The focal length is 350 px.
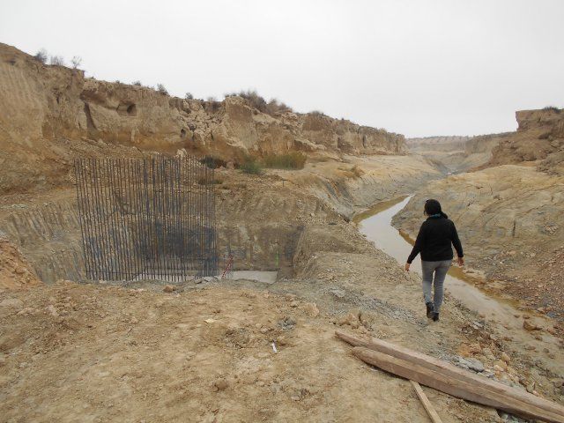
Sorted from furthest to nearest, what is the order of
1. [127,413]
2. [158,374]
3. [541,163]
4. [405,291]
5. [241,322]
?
[541,163], [405,291], [241,322], [158,374], [127,413]

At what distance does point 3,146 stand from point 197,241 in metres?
6.60

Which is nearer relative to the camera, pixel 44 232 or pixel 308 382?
pixel 308 382

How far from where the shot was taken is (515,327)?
26.2ft

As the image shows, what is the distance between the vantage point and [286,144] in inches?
990

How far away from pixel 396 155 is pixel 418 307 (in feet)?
159

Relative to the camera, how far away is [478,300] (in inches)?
388

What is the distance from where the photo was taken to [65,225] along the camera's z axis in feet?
33.2

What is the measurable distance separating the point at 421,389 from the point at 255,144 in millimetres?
20940

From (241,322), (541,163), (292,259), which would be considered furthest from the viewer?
(541,163)

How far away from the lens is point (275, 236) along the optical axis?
12.6 metres

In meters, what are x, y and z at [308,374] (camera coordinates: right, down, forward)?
(0.26, 1.58, 3.38)

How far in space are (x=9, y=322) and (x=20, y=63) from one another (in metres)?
11.8

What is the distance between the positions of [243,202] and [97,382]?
10966mm

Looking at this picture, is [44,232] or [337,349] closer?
[337,349]

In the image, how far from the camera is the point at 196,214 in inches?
472

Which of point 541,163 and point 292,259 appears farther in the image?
point 541,163

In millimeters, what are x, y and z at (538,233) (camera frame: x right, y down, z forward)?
(9551, 805, 12969)

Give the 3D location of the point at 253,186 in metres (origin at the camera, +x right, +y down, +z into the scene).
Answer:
(-1.23, -1.08, 14.92)

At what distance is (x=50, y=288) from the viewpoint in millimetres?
5188

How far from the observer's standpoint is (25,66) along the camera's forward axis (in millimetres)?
12305

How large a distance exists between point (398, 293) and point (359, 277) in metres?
1.16

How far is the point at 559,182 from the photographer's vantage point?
15.2 m
